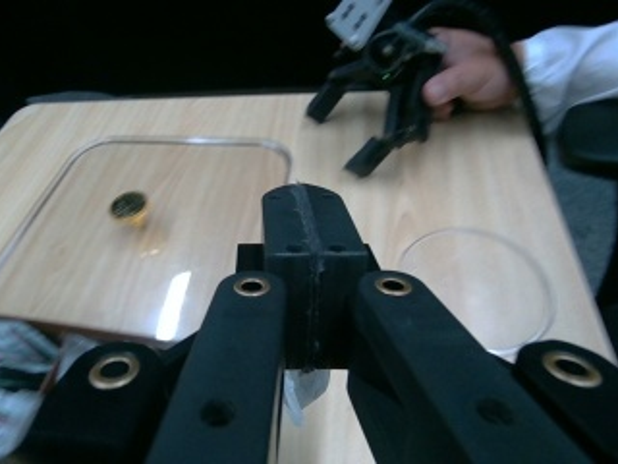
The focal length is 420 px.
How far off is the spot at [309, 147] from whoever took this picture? Estimated at 42.9 centimeters.
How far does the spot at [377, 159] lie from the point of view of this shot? It's 37.8 centimeters away.
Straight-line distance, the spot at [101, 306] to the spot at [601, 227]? approx 132.3 centimeters
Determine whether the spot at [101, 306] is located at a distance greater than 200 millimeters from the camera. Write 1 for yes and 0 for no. 1
